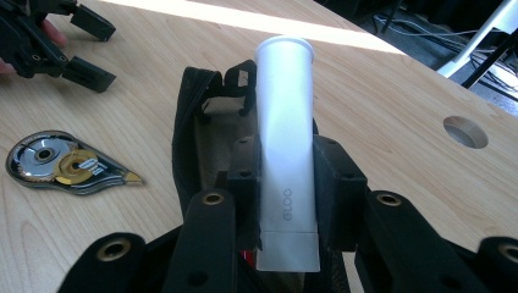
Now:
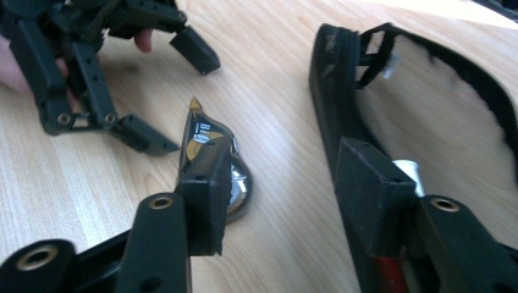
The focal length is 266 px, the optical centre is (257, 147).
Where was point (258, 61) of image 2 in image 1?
[156, 99]
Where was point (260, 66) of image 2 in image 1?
[157, 104]
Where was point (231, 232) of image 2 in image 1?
hidden
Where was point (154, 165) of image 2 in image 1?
[35, 211]
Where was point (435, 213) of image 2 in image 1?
on the gripper
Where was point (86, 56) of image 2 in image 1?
moved
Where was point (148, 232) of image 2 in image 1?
on the gripper
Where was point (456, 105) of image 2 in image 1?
[336, 127]
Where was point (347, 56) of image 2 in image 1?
[193, 103]
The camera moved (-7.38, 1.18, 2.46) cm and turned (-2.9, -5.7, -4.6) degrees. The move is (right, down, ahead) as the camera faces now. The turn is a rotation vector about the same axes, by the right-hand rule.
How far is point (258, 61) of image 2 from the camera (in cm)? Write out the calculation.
Same point in image 1: (156, 99)
Lens distortion: small
With the camera's turn undone = (156, 99) rotated by (2.9, 5.7, 4.6) degrees = (189, 80)
Shift in x = 189 - 258 = -69 px
Pixels from centre = 189 - 257 = -68 px
Depth = (focal length · move right - pixels from centre · move ahead) / shift = (266 · (-7.38) - (-68) · 2.46) / (-69) = (-1963.08 - (-167.28)) / (-69) = -1795.8 / (-69) = 26.0 cm
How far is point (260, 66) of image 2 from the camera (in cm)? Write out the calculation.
Same point in image 1: (157, 104)
Lens distortion: small
With the camera's turn undone = (157, 104) rotated by (2.9, 5.7, 4.6) degrees = (190, 85)
Shift in x = 190 - 260 = -70 px
Pixels from centre = 190 - 257 = -67 px
Depth = (focal length · move right - pixels from centre · move ahead) / shift = (266 · (-7.38) - (-67) · 2.46) / (-70) = (-1963.08 - (-164.82)) / (-70) = -1798.26 / (-70) = 25.7 cm
